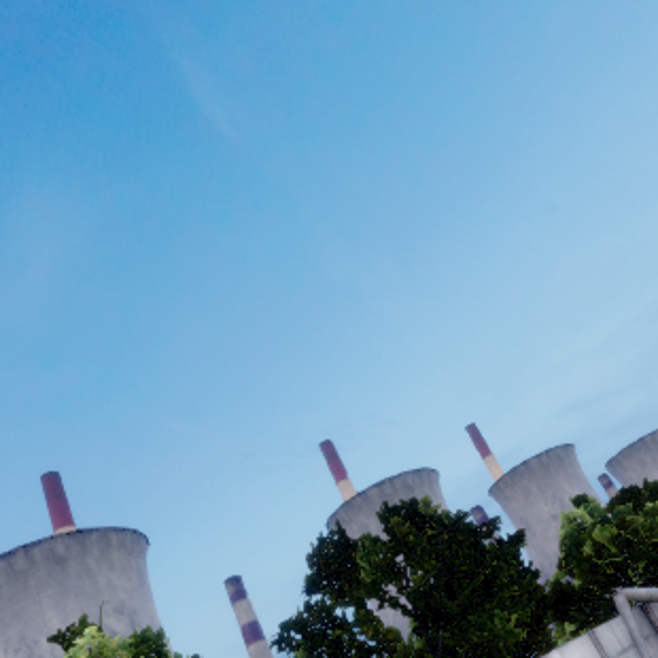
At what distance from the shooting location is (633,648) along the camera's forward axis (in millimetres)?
18443

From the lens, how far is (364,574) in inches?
724

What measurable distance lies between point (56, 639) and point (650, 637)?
16.7m

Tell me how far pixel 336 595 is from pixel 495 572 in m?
5.18

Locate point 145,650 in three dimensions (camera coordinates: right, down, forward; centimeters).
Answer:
(-400, 729, 1486)

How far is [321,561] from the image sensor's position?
21.7 metres

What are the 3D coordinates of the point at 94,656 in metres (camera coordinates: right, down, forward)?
(-4.98, 7.23, 14.56)

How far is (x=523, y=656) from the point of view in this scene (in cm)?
2514

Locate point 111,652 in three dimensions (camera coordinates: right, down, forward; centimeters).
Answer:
(-465, 720, 1466)

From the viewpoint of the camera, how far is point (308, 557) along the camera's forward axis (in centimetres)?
2204

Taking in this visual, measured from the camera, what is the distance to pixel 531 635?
2540 centimetres

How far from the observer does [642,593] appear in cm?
1959

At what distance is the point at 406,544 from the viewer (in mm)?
20131

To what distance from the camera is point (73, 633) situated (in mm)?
15164
